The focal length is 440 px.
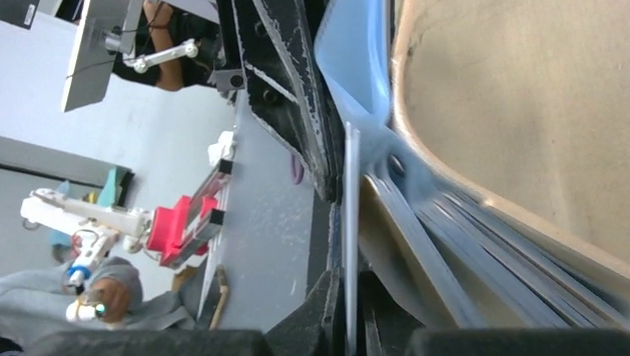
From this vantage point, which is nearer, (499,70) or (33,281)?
(499,70)

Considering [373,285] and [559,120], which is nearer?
[373,285]

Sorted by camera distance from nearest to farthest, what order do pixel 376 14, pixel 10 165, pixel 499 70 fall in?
pixel 376 14
pixel 499 70
pixel 10 165

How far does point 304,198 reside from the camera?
511 mm

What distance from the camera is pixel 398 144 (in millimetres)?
119

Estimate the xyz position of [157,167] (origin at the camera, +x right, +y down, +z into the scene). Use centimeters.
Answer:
(-107.9, -7.2, 311.8)

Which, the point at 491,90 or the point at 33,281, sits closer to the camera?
the point at 491,90

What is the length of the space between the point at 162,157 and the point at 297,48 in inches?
125.28

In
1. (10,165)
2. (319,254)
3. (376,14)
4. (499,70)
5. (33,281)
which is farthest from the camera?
(10,165)

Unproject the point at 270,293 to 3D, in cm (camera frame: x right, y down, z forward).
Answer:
(-5.2, 14.0, 53.1)

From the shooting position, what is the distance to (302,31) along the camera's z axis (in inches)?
6.01

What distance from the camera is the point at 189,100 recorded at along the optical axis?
3329 millimetres

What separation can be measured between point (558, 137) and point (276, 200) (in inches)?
16.70

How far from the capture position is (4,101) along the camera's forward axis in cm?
288.4

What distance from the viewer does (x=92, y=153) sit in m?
3.021

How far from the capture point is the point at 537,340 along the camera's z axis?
0.108 ft

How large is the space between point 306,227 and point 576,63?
32.4cm

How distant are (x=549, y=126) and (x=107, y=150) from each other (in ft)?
10.560

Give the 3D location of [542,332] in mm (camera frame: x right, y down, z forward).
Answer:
(18, 12, 32)

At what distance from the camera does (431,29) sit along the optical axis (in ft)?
1.215

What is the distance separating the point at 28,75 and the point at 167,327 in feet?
8.414

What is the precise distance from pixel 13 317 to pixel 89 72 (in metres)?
0.708

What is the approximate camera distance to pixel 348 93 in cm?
11.5
